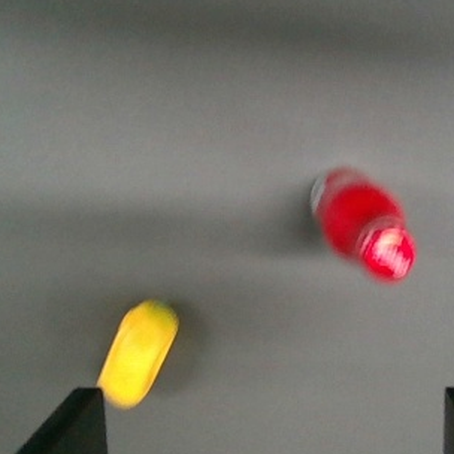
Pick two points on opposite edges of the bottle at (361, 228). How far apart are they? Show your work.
Actual size ≈ 4.8 cm
Edges: (342, 256), (387, 193)
Size in the image = √((387 − 342)² + (256 − 193)²) = 77 px
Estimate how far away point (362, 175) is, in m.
0.47
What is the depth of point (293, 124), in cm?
45.8
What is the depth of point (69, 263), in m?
0.46
